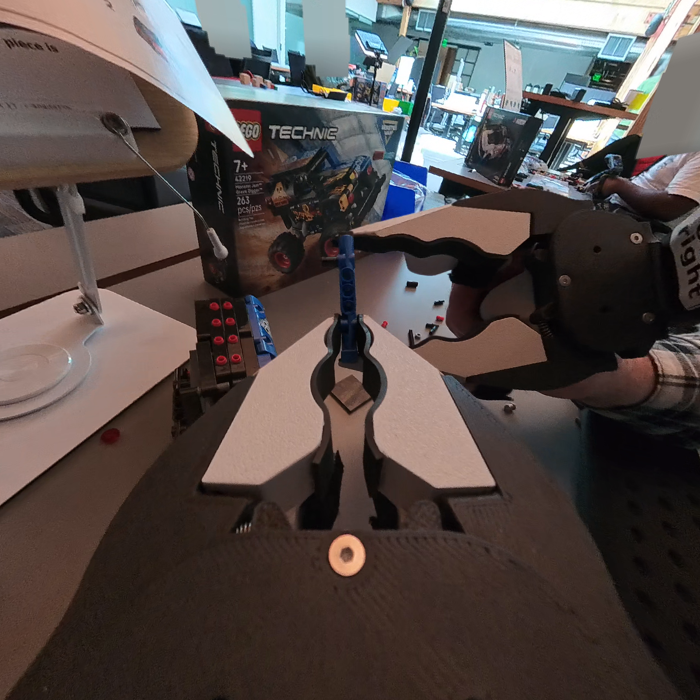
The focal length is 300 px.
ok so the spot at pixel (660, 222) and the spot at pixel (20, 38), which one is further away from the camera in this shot the spot at pixel (660, 222)
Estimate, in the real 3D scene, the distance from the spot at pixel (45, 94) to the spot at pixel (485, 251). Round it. 25 centimetres
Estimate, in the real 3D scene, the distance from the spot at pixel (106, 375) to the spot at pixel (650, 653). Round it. 40 centimetres
